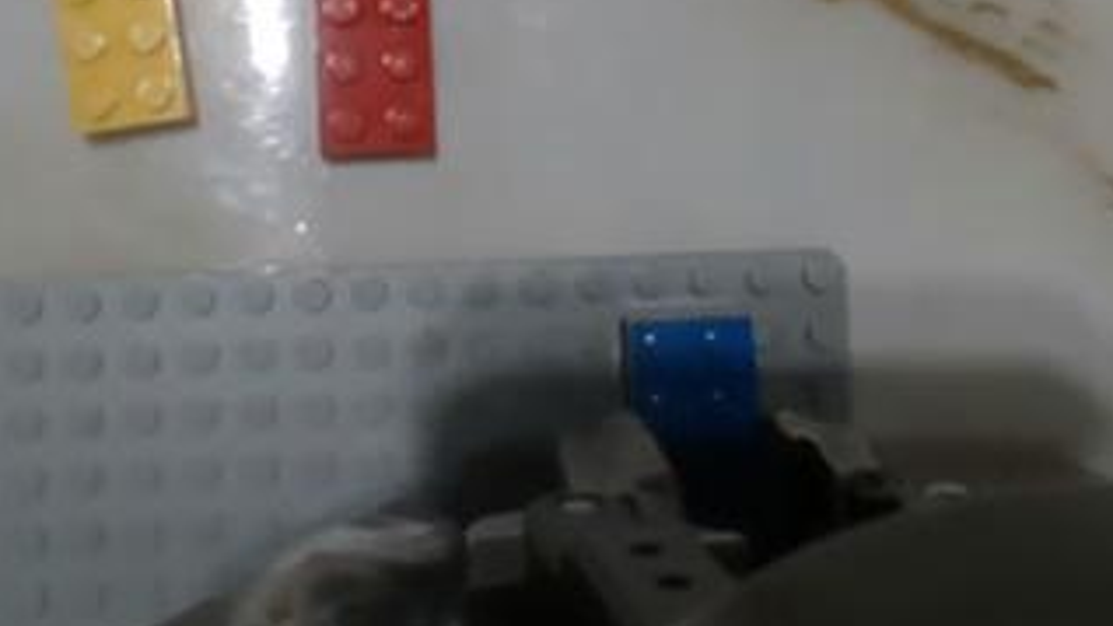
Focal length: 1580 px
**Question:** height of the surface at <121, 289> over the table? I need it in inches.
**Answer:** 0.0

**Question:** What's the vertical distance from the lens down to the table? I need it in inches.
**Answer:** 8.9

